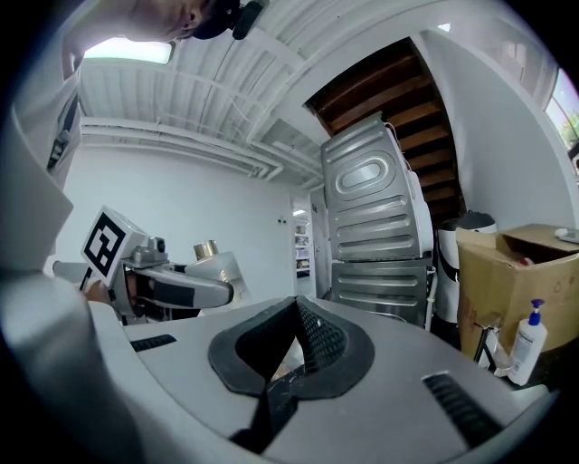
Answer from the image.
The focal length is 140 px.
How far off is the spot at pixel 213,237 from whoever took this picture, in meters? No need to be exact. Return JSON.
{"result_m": 1.6}
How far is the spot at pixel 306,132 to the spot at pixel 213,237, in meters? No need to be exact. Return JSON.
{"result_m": 1.8}
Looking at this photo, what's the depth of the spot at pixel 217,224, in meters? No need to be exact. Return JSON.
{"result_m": 1.7}
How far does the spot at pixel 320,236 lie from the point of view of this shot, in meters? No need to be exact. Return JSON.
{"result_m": 2.8}
